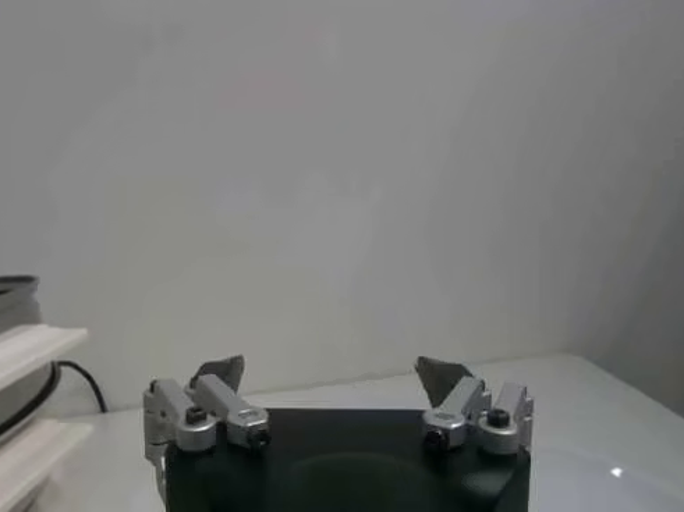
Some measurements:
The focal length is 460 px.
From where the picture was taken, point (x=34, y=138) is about 0.544 metres away.
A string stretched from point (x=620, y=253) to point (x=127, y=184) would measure 0.653 metres.
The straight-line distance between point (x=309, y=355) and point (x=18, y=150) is 0.456 metres.
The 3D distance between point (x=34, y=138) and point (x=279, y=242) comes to 0.335 metres.
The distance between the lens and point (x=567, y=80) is 0.583 metres.
